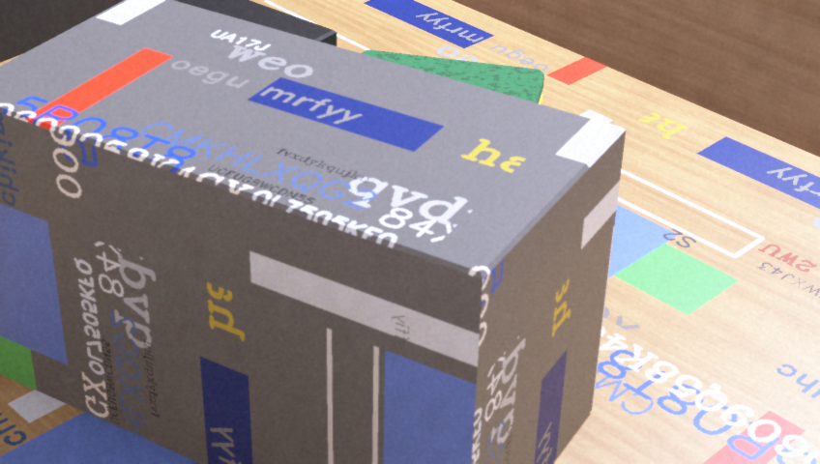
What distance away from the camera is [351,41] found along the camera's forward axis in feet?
1.67

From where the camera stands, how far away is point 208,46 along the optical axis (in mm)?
326

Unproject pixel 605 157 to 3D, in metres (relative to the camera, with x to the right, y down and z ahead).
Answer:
(0.040, -0.015, 0.293)

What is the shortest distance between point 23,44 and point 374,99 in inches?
8.94

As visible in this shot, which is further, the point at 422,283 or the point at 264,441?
the point at 264,441

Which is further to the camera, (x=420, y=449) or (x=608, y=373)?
(x=608, y=373)

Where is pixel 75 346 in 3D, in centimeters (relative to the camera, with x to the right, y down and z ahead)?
(-7.6, 2.6, 32.5)

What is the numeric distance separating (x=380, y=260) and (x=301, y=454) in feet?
0.20

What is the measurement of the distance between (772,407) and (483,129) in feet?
0.35

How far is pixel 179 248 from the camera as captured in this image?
291mm

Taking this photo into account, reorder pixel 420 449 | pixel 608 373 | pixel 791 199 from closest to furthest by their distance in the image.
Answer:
pixel 420 449, pixel 608 373, pixel 791 199

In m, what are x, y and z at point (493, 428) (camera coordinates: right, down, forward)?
(0.016, 0.039, 0.282)

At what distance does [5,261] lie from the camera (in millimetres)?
324

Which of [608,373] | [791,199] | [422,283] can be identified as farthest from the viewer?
[791,199]

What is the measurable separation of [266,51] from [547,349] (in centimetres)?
9.4

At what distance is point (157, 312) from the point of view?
0.30 metres

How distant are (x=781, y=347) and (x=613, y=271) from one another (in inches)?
2.01

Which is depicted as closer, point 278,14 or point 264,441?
point 264,441

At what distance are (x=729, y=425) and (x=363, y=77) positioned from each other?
0.12 meters

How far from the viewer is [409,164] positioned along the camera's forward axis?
28.4 centimetres

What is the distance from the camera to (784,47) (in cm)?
73.6

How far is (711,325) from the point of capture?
1.218 feet

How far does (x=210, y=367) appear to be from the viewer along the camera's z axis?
0.997 feet
